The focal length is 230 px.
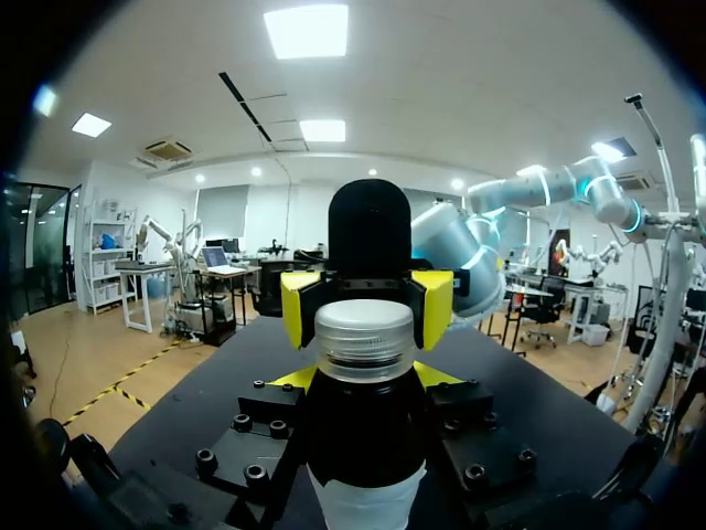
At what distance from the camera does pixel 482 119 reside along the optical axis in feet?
5.983

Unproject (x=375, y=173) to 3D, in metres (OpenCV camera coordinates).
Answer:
(0.243, -1.636, 3.619)

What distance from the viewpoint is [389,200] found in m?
0.192

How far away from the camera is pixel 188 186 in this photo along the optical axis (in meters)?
3.491

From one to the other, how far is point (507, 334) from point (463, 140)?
108.25 inches

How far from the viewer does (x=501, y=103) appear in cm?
144.9

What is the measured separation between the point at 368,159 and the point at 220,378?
3272 mm

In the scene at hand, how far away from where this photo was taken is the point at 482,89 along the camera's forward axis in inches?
52.81

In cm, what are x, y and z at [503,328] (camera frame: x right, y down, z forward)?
(225.0, 87.4, 313.0)

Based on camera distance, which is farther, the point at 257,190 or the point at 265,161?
the point at 257,190

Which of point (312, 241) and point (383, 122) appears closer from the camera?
point (383, 122)

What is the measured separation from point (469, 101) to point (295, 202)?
3.280 m

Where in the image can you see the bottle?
(364,442)

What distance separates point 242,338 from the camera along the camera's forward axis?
50.4 cm

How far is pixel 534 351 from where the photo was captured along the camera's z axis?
7.656 ft

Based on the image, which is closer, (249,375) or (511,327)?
(249,375)

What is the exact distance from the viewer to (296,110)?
1.900 metres

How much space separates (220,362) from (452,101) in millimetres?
2451
